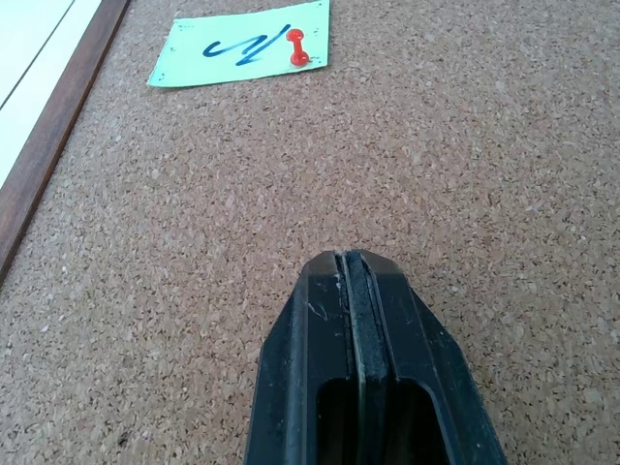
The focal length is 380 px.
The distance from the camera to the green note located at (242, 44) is 17.2 centimetres.
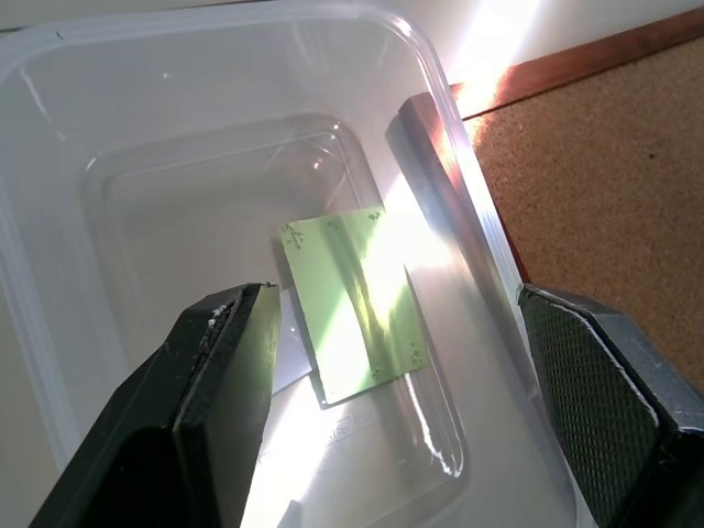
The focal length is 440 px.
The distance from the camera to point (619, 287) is 23.4 centimetres.
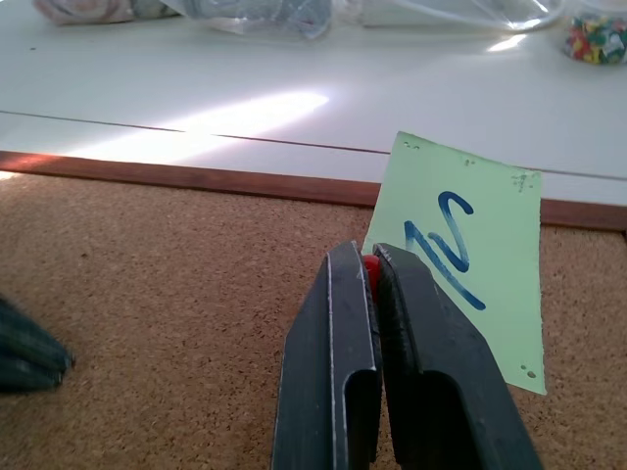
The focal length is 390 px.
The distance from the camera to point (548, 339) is 13.8 centimetres.
